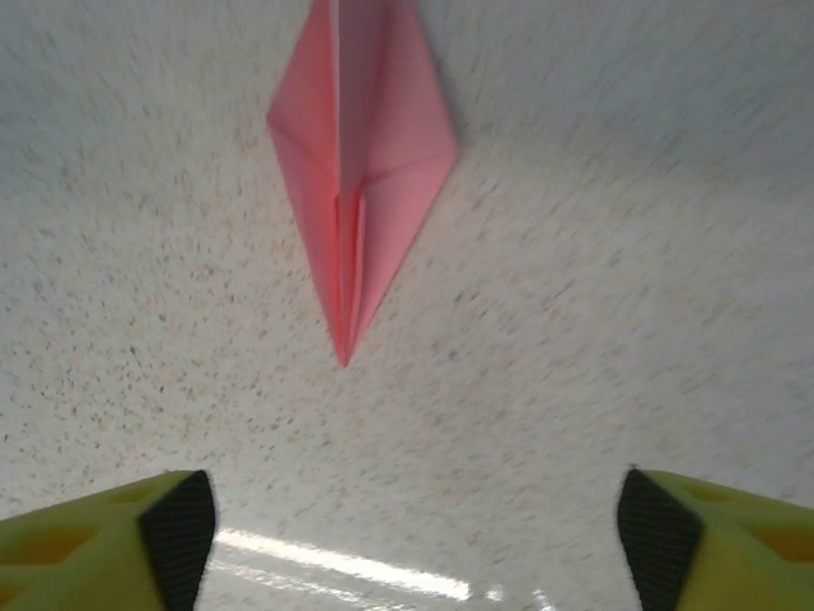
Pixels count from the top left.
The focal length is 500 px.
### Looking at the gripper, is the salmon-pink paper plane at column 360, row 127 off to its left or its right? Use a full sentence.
Relative to my fingers, the salmon-pink paper plane at column 360, row 127 is on my left.

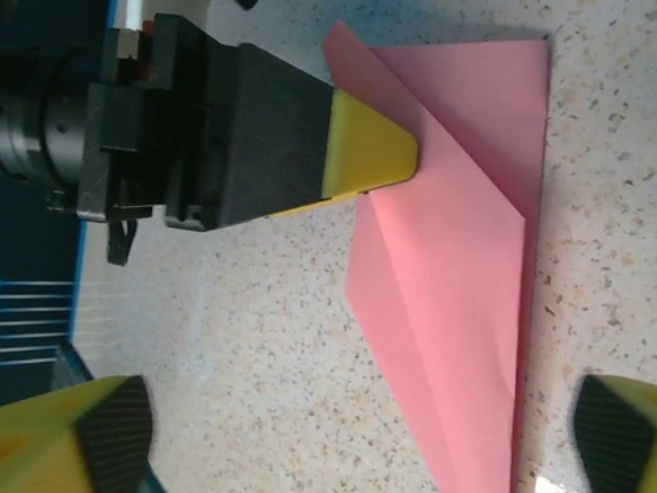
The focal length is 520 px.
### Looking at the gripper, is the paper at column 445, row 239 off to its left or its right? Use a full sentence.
Relative to my fingers, the paper at column 445, row 239 is on my right.

